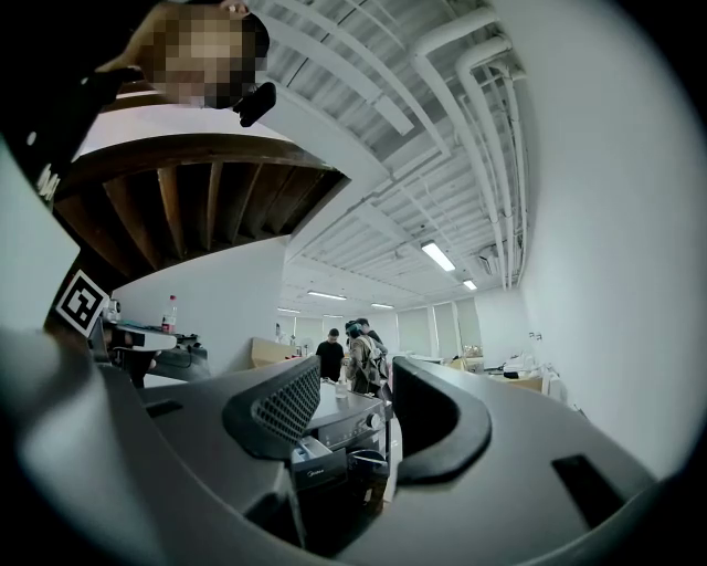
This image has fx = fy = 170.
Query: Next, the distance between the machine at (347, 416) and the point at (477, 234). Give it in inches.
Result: 114.2
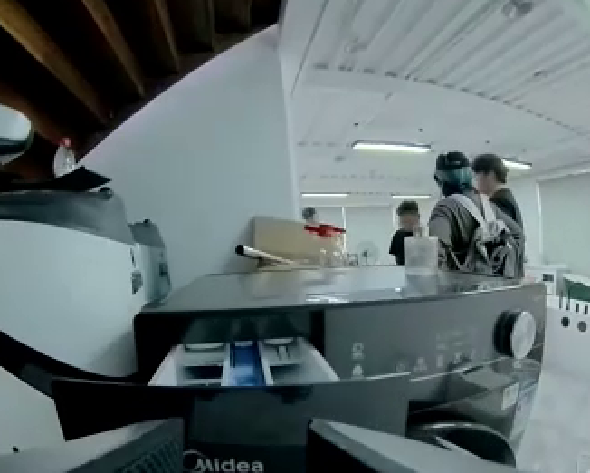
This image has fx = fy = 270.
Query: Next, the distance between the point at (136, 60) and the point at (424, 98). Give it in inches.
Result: 114.4
